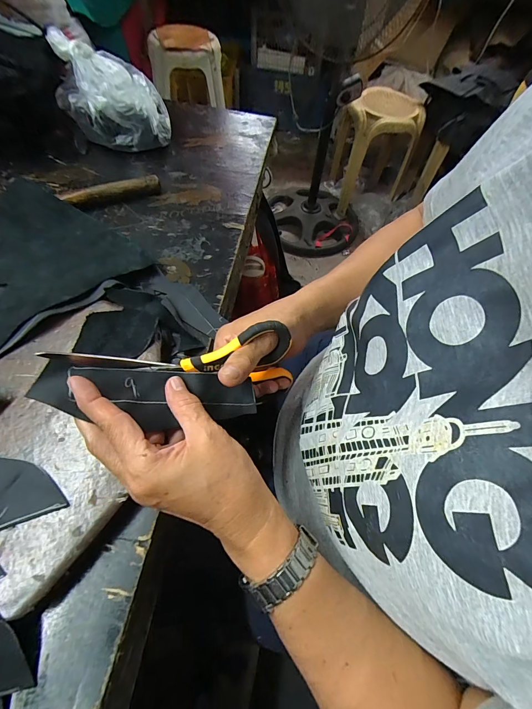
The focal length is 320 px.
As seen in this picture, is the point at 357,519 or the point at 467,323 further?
the point at 357,519

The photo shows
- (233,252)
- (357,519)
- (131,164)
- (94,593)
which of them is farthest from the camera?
(131,164)

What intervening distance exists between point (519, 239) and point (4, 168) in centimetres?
66.6

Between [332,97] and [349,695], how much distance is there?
1425 millimetres

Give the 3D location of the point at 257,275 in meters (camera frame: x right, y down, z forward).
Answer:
(-0.020, -0.189, 0.771)

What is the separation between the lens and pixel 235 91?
5.913 feet

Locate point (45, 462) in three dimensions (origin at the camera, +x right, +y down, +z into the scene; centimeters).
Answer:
(-17.9, 8.8, 26.4)

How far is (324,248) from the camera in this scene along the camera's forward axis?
4.985 feet

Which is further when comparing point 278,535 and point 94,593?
point 94,593

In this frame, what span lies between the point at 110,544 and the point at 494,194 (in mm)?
349

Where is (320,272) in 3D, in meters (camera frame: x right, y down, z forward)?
(0.245, -0.370, 1.457)

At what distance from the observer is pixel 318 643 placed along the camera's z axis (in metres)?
0.199

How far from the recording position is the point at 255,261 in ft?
2.518

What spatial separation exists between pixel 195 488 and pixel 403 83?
6.276 ft

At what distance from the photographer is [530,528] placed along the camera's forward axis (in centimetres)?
12.2

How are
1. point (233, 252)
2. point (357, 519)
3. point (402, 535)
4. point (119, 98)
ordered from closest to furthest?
point (402, 535), point (357, 519), point (233, 252), point (119, 98)

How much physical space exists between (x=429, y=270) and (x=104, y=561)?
31.2 centimetres

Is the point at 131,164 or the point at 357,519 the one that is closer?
the point at 357,519

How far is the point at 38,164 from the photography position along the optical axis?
19.96 inches

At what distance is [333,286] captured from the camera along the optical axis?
32.2cm

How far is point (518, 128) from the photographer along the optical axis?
0.194 meters

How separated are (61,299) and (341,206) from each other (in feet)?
4.972

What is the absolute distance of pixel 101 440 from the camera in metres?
0.218
